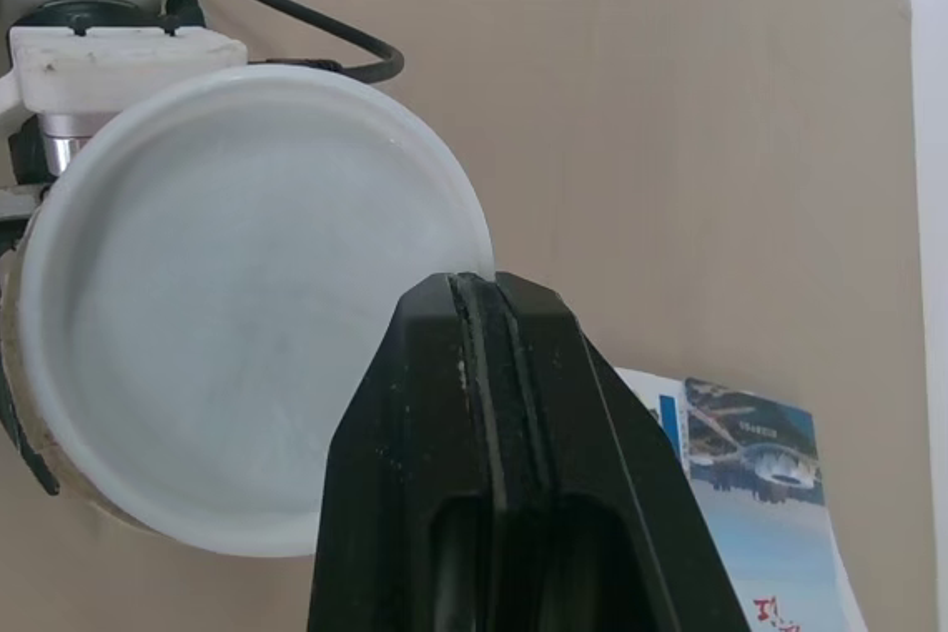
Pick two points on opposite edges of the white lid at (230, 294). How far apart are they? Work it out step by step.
Real size ≈ 6.5 cm
Edge pixels: (103, 490), (367, 86)
Apparent size = sqrt((367 - 103)^2 + (490 - 86)^2) = 483 px
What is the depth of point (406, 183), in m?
0.103
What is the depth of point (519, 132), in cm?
32.8
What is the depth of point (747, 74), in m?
0.443
